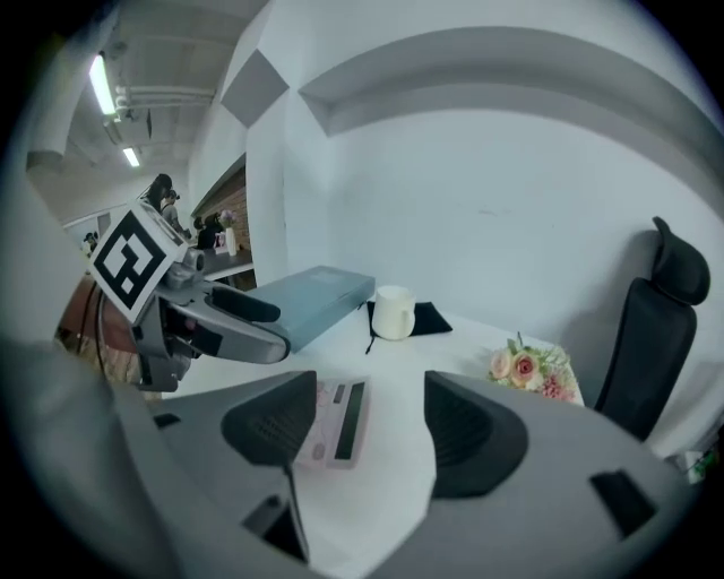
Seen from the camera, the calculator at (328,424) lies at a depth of 190 mm.
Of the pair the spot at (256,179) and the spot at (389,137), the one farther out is the spot at (256,179).
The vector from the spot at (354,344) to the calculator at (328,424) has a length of 169 mm.
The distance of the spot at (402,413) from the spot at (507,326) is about 409 mm.
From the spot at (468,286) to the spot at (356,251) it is 406 mm.
